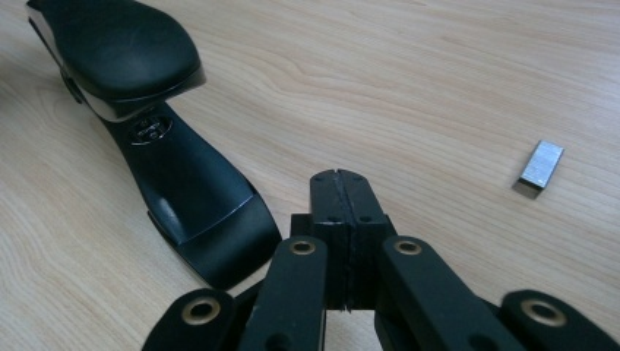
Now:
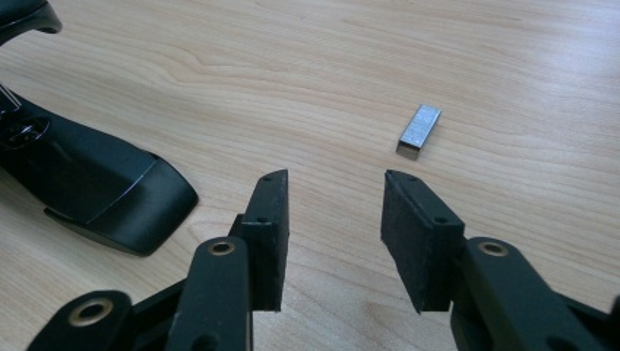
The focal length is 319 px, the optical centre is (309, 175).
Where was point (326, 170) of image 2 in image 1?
[440, 199]
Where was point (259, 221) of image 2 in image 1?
on the gripper
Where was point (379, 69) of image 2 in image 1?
[486, 94]
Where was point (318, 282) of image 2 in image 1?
hidden
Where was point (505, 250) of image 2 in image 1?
on the gripper
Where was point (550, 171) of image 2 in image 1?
out of view
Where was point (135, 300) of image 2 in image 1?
hidden
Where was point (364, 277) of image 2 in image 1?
hidden
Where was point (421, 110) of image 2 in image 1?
[541, 146]
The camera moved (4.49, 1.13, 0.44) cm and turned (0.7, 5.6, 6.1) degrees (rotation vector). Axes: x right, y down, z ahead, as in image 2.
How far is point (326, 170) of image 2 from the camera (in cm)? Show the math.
Match in image 1: (440, 199)
Lens distortion: small
Without the rotation = (440, 199) rotated by (-0.7, -5.6, -6.1) degrees = (407, 190)
Shift in x = 407 - 326 = 81 px
Pixels from centre = 407 - 309 = 98 px
Depth = (focal length · move right - pixels from centre · move ahead) / shift = (319 · 4.49 - 98 · 0.44) / 81 = (1432.31 - 43.12) / 81 = 1389.19 / 81 = 17.2 cm
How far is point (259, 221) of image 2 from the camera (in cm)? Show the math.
Match in image 1: it moves with the camera, so can't triangulate
Depth ≈ 7.3 cm
